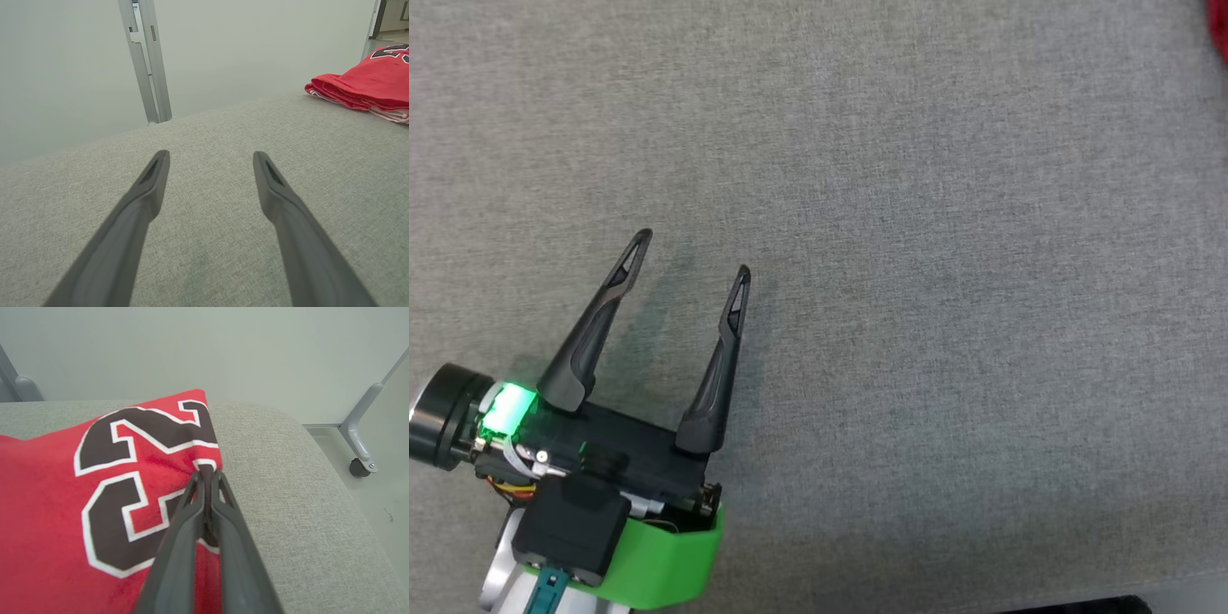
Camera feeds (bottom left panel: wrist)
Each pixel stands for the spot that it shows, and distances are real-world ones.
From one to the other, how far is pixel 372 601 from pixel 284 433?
184mm

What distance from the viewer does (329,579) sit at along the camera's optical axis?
0.158 metres

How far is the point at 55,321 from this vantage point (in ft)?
1.266

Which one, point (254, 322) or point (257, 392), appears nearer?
point (254, 322)

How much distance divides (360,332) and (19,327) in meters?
0.748

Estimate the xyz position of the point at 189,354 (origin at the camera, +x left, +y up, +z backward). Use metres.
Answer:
(0.035, 0.242, -0.481)

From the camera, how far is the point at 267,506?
0.188m

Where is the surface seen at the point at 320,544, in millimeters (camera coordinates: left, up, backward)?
(-96, -70, -175)

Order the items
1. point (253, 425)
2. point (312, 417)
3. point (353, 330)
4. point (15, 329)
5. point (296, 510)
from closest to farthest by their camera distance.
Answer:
1. point (296, 510)
2. point (253, 425)
3. point (15, 329)
4. point (353, 330)
5. point (312, 417)

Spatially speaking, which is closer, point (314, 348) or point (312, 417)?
point (314, 348)

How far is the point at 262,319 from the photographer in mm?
445

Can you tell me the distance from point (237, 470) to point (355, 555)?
0.402 feet

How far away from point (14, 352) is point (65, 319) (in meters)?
0.139

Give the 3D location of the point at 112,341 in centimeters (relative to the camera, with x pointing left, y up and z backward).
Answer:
(19.3, 24.9, -43.2)

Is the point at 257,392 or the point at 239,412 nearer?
the point at 239,412

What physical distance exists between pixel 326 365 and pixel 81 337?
59.5 cm

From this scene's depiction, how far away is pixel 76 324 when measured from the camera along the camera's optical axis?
1.301 feet

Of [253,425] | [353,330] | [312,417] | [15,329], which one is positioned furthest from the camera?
[312,417]

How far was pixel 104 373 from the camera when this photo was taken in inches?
19.03

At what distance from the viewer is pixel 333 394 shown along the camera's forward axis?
0.643 metres

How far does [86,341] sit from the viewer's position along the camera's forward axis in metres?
0.423

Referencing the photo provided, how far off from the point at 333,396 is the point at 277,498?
604 millimetres

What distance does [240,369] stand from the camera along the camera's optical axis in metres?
0.529
